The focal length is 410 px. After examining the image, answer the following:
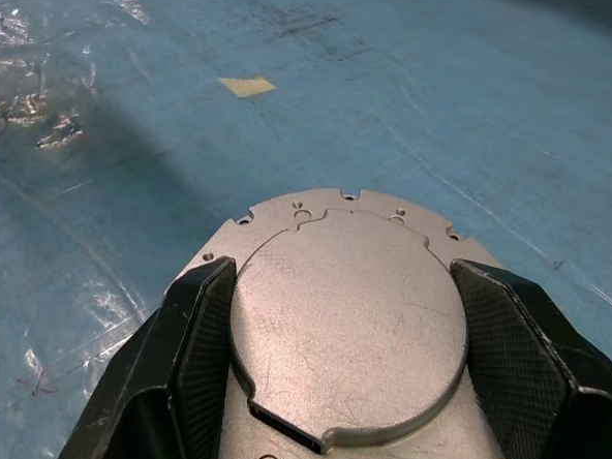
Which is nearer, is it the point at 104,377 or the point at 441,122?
the point at 104,377

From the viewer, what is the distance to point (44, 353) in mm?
126

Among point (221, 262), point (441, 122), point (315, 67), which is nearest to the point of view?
point (221, 262)

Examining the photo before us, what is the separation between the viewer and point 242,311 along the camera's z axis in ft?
0.308

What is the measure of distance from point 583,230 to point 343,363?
0.144 meters

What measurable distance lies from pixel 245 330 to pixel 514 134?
0.637 ft

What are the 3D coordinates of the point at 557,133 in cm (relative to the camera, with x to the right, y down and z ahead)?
(13.6, -5.2, 22.2)

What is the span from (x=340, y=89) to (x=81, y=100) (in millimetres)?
150

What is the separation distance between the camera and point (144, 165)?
0.190 meters

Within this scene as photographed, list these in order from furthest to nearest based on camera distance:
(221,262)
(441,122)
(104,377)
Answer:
(441,122) > (221,262) > (104,377)

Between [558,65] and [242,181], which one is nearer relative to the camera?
[242,181]

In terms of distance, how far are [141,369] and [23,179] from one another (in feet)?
0.535

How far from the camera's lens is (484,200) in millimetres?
185

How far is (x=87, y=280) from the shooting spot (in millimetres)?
145

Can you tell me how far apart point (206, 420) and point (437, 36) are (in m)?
0.317

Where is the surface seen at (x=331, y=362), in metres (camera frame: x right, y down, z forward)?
(0.005, 0.028, 0.085)

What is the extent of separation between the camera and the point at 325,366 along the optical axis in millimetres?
85

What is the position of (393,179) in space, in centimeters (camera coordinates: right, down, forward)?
(4.1, -2.3, 19.1)

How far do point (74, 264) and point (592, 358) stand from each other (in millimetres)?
156

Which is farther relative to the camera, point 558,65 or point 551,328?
point 558,65

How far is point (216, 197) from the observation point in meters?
0.175

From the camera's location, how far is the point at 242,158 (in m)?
0.195

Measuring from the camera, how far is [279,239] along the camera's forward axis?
0.108m
